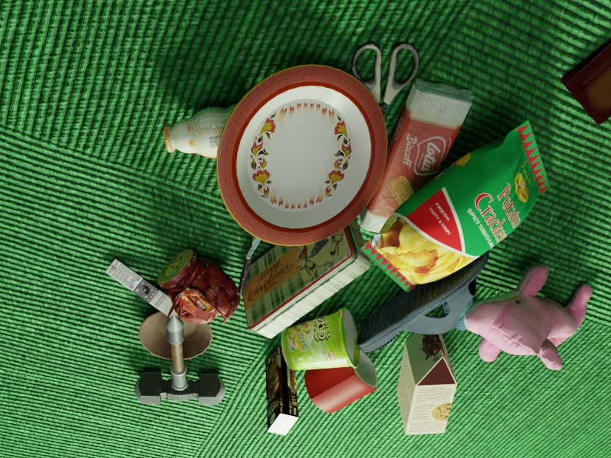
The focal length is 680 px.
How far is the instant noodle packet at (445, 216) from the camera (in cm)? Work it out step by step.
Edges: (376, 265), (536, 144)
Real size ~ 26.9 cm
Size in the image = sqrt((536 - 376)**2 + (265 - 144)**2) = 201 px
Distance = focal length * real size / size in the image = 680 * 26.9 / 201 = 91.0 cm
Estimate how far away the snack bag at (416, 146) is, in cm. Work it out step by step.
Edges: (437, 83), (378, 232)
Real size ~ 21.4 cm
Size in the image = sqrt((437 - 378)**2 + (232 - 83)**2) = 160 px
Distance = focal length * real size / size in the image = 680 * 21.4 / 160 = 90.9 cm
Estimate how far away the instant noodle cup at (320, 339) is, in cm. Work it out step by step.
Edges: (281, 339), (357, 339)
Real size ~ 12.3 cm
Size in the image = 357 - 281 = 76 px
Distance = focal length * real size / size in the image = 680 * 12.3 / 76 = 110.1 cm
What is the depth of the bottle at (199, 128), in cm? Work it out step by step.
Edges: (163, 127), (224, 127)
Real size ~ 7.6 cm
Size in the image = 224 - 163 = 61 px
Distance = focal length * real size / size in the image = 680 * 7.6 / 61 = 84.7 cm
